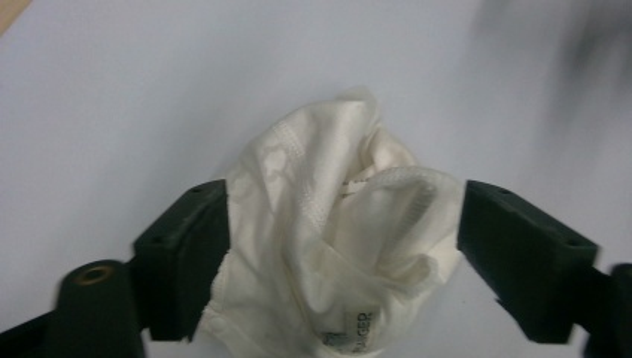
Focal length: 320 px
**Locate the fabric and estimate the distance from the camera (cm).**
339,252, 12.1 cm

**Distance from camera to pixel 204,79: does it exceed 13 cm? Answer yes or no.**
yes

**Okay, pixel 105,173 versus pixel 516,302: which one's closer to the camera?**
pixel 516,302

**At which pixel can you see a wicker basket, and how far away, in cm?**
not in the image

